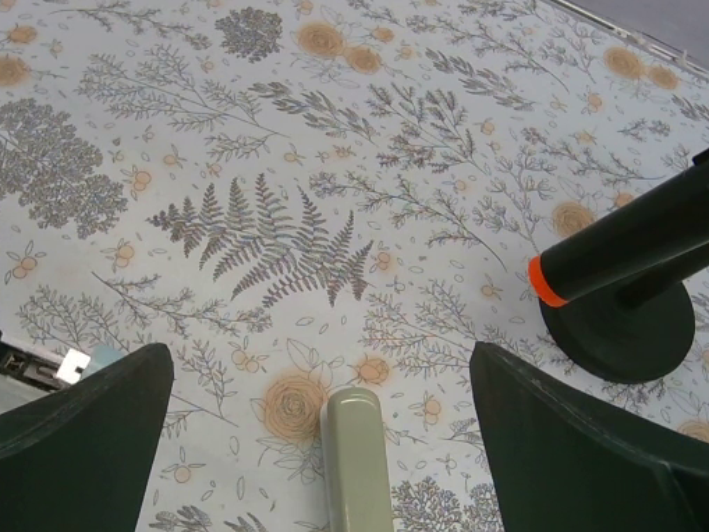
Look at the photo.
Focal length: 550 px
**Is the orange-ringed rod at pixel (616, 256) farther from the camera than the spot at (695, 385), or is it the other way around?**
spot at (695, 385)

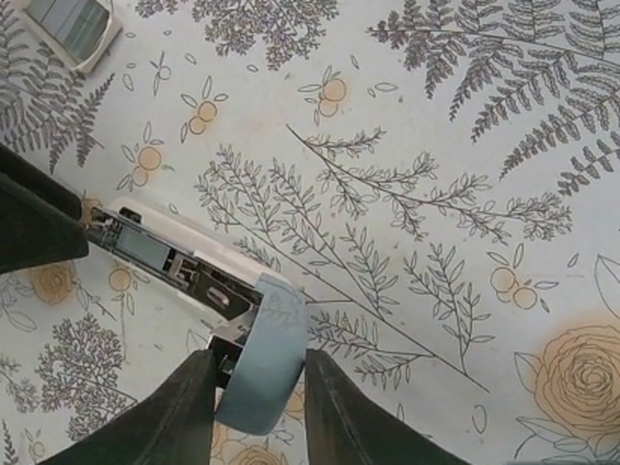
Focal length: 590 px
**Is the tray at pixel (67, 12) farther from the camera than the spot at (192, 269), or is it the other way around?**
tray at pixel (67, 12)

